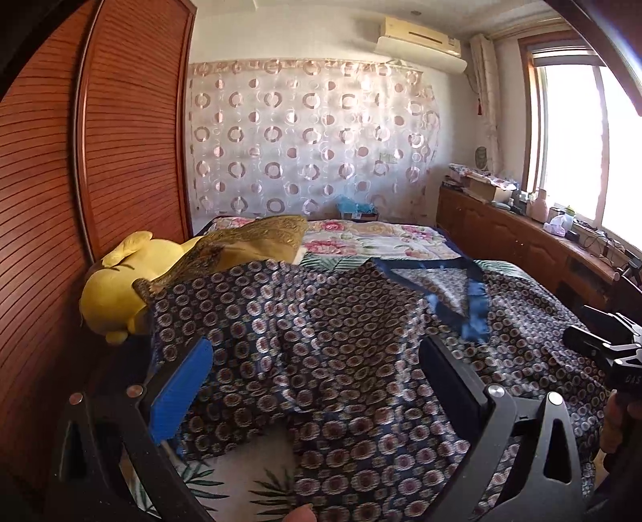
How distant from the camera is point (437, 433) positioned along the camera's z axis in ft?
0.492

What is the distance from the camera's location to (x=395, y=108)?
1.725 m

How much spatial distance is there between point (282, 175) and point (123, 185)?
58.35 inches

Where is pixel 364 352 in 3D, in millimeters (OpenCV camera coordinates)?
(54, 88, 253)

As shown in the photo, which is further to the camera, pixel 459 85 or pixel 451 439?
pixel 459 85

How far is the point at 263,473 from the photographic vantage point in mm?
138

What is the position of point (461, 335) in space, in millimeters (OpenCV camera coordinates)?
(185, 82, 268)

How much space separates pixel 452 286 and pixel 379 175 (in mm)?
1869

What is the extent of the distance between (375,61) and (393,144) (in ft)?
2.654

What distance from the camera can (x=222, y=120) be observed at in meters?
1.693

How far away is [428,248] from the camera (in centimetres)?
126.1

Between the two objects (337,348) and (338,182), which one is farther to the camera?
(338,182)

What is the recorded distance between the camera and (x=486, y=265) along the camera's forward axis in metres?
0.457

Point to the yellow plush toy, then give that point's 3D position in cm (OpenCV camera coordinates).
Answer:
(116, 285), at (-45.4, 3.3, 43.6)

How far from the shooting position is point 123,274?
0.469 meters

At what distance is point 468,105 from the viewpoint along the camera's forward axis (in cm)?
167.4

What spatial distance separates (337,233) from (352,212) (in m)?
0.670

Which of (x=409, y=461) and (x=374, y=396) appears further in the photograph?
(x=374, y=396)
